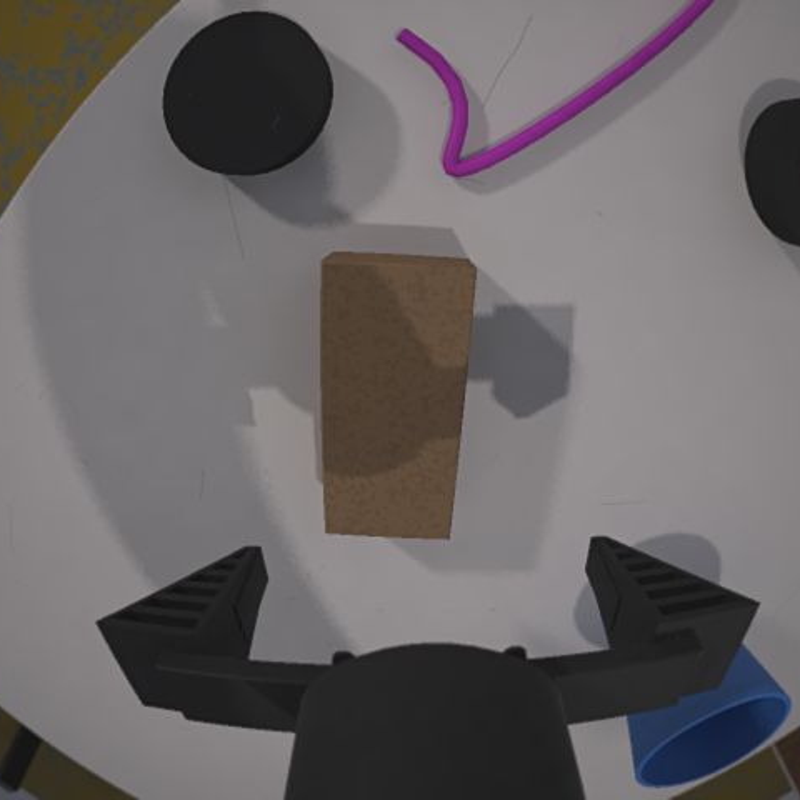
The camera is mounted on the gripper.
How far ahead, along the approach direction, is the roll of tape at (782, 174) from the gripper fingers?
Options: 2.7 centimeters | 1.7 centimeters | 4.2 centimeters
4.2 centimeters
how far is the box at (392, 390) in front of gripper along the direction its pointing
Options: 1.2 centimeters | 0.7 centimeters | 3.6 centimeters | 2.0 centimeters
3.6 centimeters
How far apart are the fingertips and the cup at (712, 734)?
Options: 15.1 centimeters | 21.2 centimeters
21.2 centimeters
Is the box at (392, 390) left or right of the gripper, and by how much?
left 1.0 centimeters
